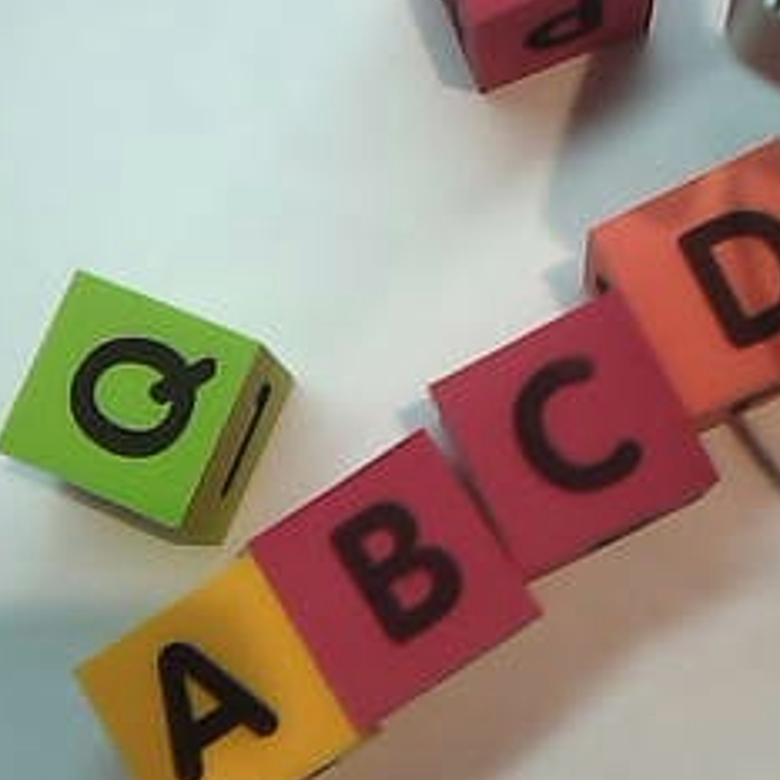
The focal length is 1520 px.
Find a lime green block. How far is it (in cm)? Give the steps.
Pixel: (152, 403)
Endpoints: (39, 356), (254, 456)
Size in the image = sqrt((254 - 39)^2 + (456 - 356)^2) = 237 px
True size: about 6.1 cm
Distance = focal length * true size / size in the image = 1520 * 6.1 / 237 = 39.1 cm
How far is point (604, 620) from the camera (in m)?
0.388
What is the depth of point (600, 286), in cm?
37.2
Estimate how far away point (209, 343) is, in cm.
36.8
